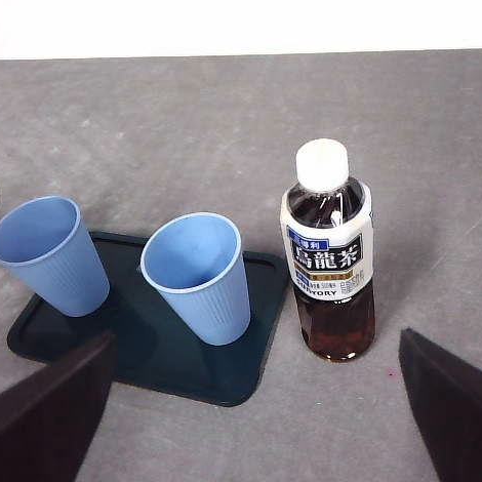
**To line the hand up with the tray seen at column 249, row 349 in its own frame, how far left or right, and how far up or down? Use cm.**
You'd move 0.7 centimetres to the left and 17.6 centimetres down.

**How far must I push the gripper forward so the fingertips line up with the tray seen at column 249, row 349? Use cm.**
It's 24.8 centimetres.

